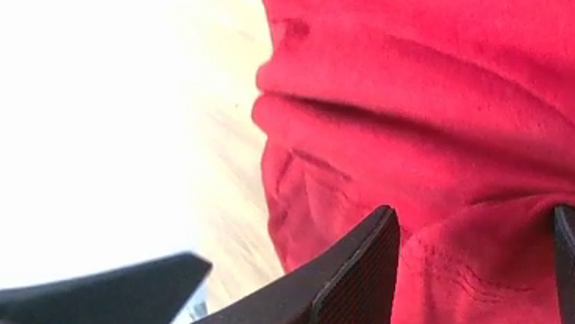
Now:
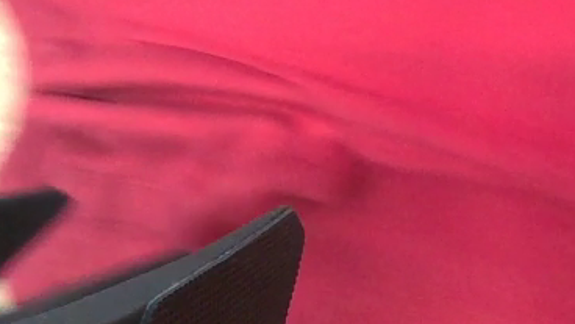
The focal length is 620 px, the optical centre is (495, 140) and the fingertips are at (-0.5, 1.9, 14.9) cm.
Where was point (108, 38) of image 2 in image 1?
[337, 21]
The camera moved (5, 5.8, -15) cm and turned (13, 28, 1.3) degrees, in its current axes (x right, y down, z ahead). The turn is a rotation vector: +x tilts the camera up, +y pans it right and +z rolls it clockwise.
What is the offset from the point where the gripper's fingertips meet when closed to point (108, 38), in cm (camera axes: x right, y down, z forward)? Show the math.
Same point in image 1: (337, 21)
Lens distortion: small
With the camera's turn undone = (337, 21) rotated by (-13, -28, -1.3) degrees = (-64, 161)
Shift in x = -64 - 108 = -172 px
Pixels from centre = -64 - 495 = -559 px
Depth = (focal length * move right - pixels from centre * move ahead) / shift = (620 * 5 - (-559) * (-15)) / (-172) = (3100 - 8385) / (-172) = -5285 / (-172) = 30.7 cm
Right of the camera: about -19.4 cm
Down from the camera: about -5.1 cm
Offset = (right, down, depth) - fingertips = (-19.4, -5.1, 30.7) - (-0.5, 1.9, 14.9) = (-18.9, -7.0, 15.8) cm
If I closed now, would that point be between the fingertips? no
